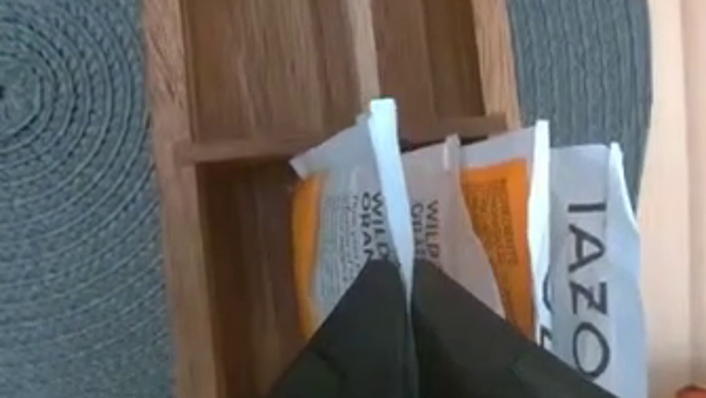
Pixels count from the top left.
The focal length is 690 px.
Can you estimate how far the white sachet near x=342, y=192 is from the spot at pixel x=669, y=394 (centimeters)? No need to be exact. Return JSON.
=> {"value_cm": 14}
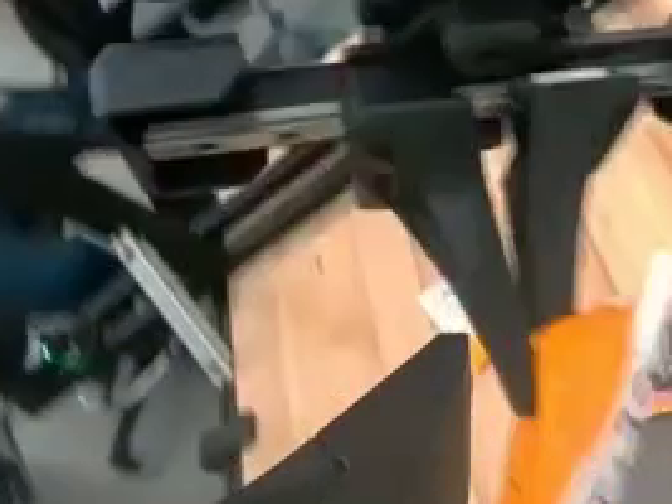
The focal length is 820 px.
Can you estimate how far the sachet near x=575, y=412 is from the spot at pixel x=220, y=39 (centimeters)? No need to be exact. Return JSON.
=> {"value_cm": 12}
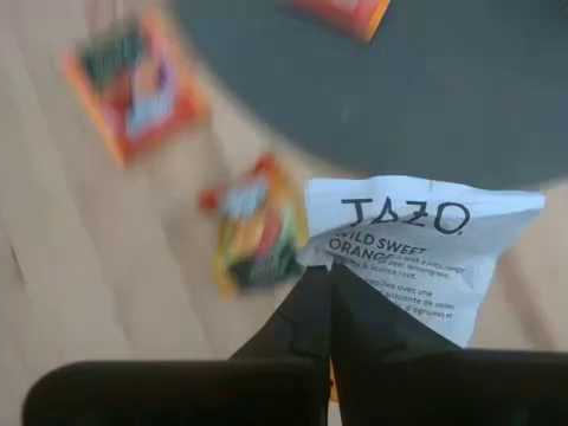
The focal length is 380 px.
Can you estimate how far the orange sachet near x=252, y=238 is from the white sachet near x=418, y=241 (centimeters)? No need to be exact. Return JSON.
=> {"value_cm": 12}
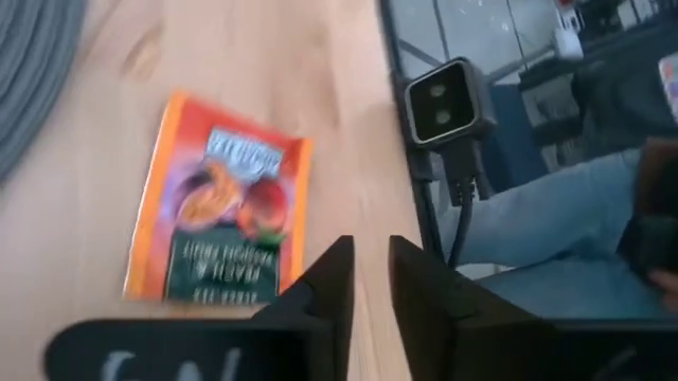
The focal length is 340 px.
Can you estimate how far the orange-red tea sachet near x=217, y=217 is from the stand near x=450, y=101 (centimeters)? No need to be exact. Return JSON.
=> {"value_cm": 15}
